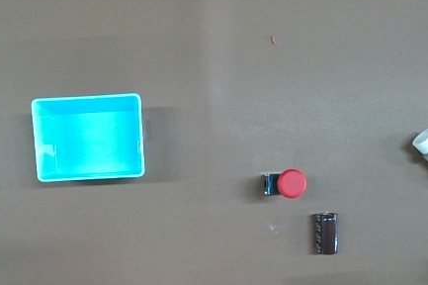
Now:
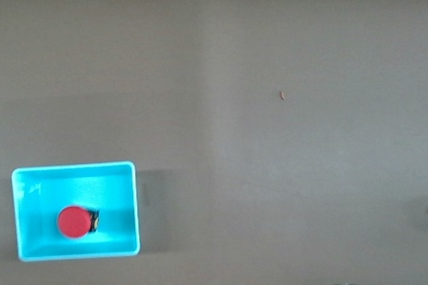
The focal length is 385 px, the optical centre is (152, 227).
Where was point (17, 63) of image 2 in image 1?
[33, 6]
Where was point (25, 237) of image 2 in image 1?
[43, 161]
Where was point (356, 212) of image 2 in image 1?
[337, 147]
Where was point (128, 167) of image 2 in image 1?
[135, 99]
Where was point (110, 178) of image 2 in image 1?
[118, 113]
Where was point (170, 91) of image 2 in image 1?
[173, 34]
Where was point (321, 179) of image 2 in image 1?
[307, 117]
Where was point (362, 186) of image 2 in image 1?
[343, 124]
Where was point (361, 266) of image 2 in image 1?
[340, 196]
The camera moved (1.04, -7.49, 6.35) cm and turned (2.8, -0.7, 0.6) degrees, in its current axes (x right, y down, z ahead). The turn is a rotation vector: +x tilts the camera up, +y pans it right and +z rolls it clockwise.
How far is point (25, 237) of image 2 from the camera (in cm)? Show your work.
In image 1: (43, 161)
Lens distortion: small
Corrected for the turn = (43, 161) rotated by (-2.8, 0.7, -0.6) degrees = (48, 182)
Shift in y = 182 - 237 = -55 px
Pixels from centre = 182 - 227 = -45 px
Depth = (focal length * move down - pixels from centre * move ahead) / shift = (385 * (-7.49) - (-45) * 6.35) / (-55) = (-2883.65 - (-285.75)) / (-55) = -2597.9 / (-55) = 47.2 cm
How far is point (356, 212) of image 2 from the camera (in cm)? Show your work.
In image 1: (337, 147)
Lens distortion: small
Corrected for the turn = (337, 147) rotated by (-2.8, 0.7, -0.6) degrees = (340, 164)
Shift in y = 164 - 212 = -48 px
Pixels from centre = 164 - 227 = -63 px
Depth = (focal length * move down - pixels from centre * move ahead) / shift = (385 * (-7.49) - (-63) * 6.35) / (-48) = (-2883.65 - (-400.05)) / (-48) = -2483.6 / (-48) = 51.7 cm
